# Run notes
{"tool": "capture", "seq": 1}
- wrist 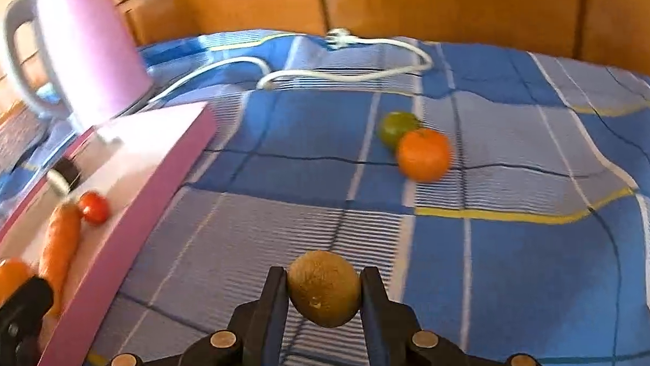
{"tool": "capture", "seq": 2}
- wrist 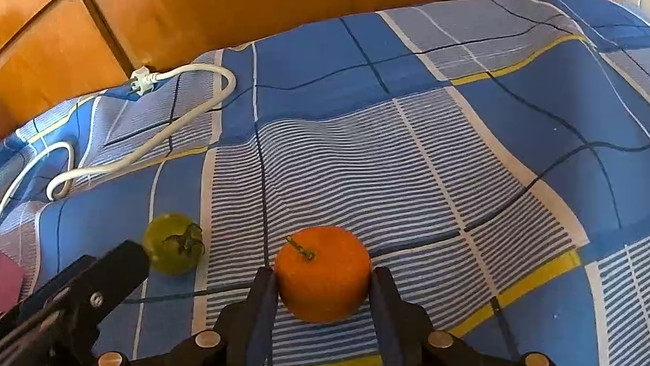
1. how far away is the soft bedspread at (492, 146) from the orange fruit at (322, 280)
12.5 centimeters
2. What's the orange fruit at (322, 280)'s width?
3.4 centimeters
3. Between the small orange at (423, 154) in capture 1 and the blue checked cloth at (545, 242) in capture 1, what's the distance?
10.0 centimeters
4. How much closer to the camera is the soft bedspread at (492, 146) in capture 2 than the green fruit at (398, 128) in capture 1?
7.6 centimeters
